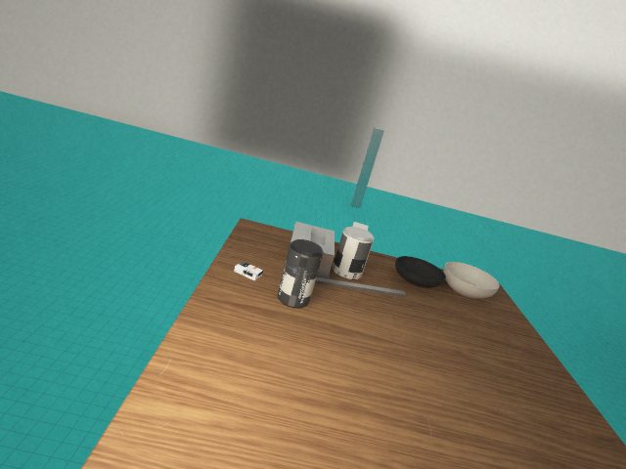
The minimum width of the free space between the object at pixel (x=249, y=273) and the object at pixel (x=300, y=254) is 6.0 centimeters.
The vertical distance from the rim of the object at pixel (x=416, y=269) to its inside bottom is 3.4 centimeters.
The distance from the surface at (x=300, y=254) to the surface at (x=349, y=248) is 21.6 centimeters.
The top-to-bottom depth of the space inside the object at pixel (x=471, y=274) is 3.9 centimeters.
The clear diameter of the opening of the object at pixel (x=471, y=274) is 13.8 centimeters.
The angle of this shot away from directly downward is 69°.
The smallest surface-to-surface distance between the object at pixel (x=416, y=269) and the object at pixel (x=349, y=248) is 9.3 centimeters.
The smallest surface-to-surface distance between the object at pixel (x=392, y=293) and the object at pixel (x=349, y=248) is 2.4 centimeters.
